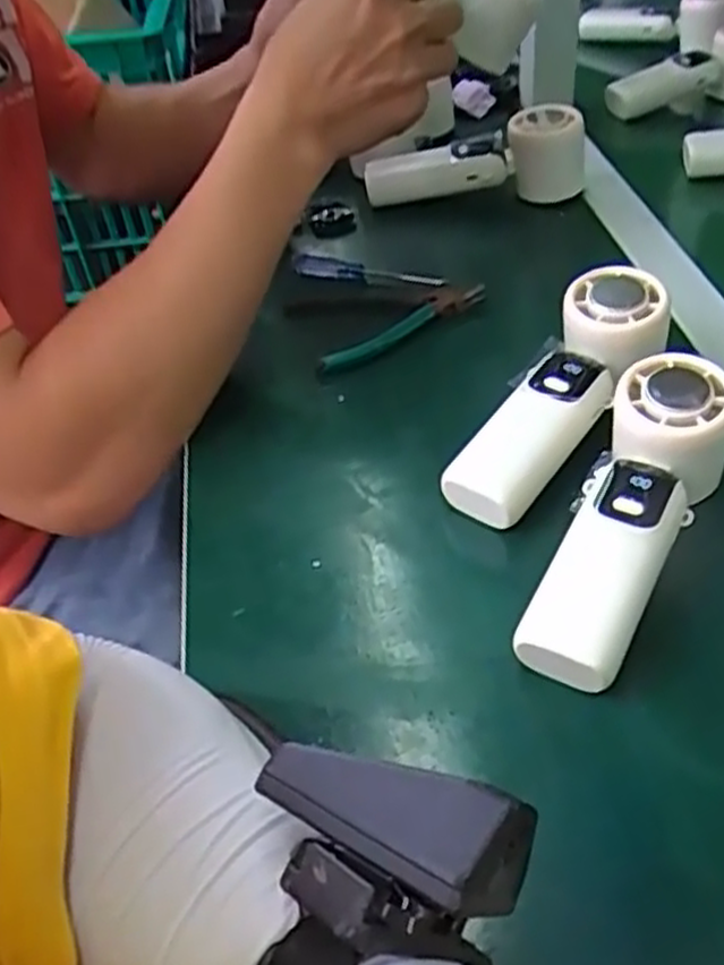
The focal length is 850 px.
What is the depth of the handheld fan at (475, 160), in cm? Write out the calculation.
Edge pixels: (366, 165), (583, 162)
Actual size ≈ 16.5 cm
Apparent size = √((583 - 366)² + (165 - 162)²) = 217 px
Distance = focal length · actual size / apparent size = 850 · 16.5 / 217 = 64.6 cm
